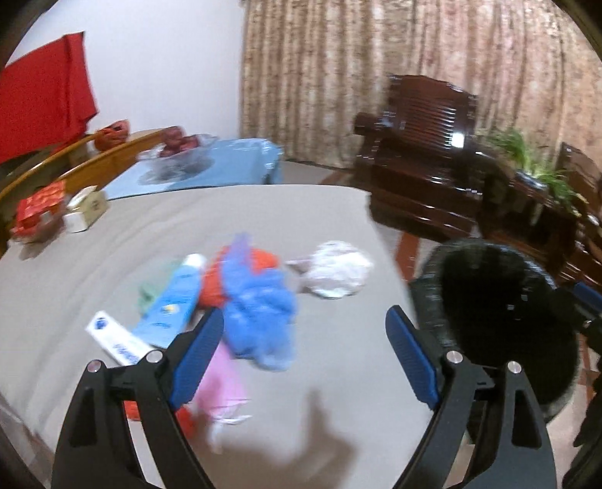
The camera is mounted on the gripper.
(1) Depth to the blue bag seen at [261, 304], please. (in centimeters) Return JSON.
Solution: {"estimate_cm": 20.9}
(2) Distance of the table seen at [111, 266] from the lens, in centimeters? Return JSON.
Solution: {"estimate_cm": 31.0}
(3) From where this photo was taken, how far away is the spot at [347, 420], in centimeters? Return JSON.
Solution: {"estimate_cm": 16.5}
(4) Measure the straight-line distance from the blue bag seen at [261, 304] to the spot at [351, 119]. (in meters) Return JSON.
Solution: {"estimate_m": 2.105}
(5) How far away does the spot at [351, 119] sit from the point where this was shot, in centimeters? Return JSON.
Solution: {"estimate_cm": 188.2}
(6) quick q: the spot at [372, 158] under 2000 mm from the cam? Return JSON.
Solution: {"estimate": true}
